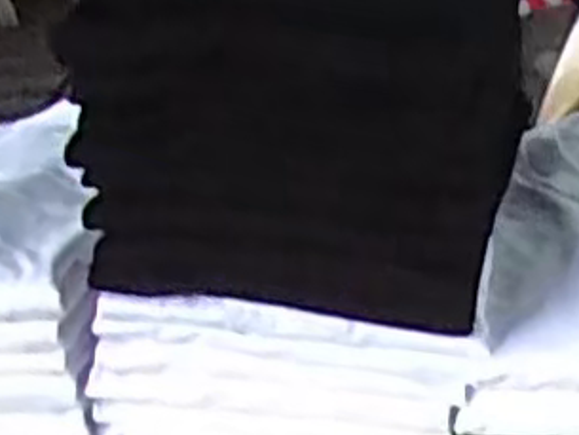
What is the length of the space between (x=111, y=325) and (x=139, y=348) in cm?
2.0

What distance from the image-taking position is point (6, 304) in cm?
64.4

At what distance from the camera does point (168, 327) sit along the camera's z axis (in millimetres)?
644

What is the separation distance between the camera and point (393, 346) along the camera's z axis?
62.4 centimetres

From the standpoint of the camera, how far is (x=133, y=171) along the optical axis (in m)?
0.600

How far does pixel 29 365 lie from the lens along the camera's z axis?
2.189ft

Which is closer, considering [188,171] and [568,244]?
[188,171]

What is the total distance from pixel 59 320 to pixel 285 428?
135 mm

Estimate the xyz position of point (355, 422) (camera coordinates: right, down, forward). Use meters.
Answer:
(0.036, 0.111, 0.648)

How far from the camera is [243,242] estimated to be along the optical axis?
606 mm

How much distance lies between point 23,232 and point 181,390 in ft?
0.442

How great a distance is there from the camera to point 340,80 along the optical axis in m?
0.571

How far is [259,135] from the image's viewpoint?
1.905 ft

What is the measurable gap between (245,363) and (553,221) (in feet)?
0.690

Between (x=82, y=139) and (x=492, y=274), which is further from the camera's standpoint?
(x=492, y=274)

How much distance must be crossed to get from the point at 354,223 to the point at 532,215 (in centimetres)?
18.1

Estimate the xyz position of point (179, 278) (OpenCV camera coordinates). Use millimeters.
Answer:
(-56, 31, 621)

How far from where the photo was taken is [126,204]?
1.988 feet

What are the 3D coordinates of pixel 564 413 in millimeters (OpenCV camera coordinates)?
(142, 101, 611)

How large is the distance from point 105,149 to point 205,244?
0.223ft

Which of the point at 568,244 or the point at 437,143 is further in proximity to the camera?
the point at 568,244
